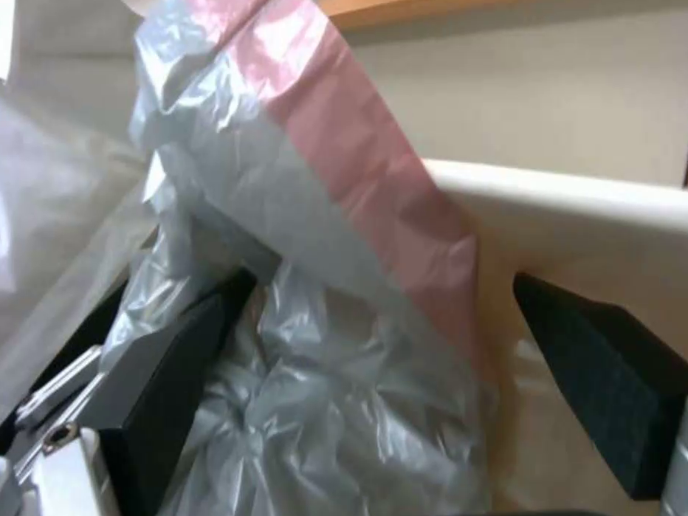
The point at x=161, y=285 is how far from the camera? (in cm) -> It's 15.3 centimetres away.
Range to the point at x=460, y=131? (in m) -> Approximately 0.345 metres.
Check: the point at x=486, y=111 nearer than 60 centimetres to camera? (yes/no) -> Yes
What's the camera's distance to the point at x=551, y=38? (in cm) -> Roughly 25.0 centimetres from the viewpoint.
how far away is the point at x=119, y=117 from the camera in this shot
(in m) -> Somewhere near 0.341 metres.
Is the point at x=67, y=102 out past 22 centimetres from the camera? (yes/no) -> Yes
